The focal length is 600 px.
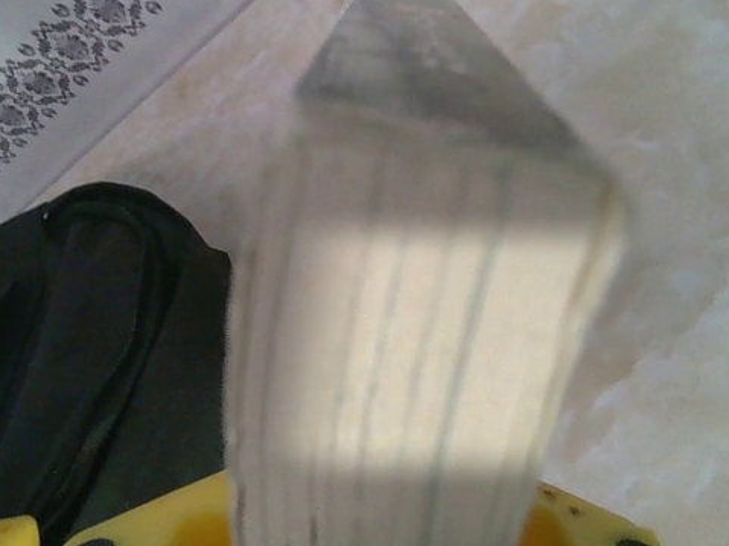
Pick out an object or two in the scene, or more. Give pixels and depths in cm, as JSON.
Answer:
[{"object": "bag", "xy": [46, 333], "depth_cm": 33.7}]

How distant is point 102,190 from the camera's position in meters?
0.404

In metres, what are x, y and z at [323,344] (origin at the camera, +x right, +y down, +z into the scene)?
(-0.003, 0.006, 0.051)

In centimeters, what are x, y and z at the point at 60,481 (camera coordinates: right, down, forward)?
(-13.9, 9.5, 27.5)

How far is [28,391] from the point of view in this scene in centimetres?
31.4

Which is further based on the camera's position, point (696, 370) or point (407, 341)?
point (696, 370)

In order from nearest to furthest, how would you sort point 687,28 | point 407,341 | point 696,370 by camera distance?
1. point 407,341
2. point 696,370
3. point 687,28

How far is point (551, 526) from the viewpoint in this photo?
6.9 centimetres

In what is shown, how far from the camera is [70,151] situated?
2.231 feet

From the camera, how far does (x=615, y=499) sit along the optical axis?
0.798 ft

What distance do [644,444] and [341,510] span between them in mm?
223

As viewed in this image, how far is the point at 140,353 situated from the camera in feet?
0.984

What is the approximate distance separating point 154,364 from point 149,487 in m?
0.057

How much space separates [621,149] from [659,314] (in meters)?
0.082

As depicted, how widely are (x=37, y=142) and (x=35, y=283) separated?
0.301 metres

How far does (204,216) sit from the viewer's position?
47.4cm

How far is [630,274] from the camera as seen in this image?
0.867 ft

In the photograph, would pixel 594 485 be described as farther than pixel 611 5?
No
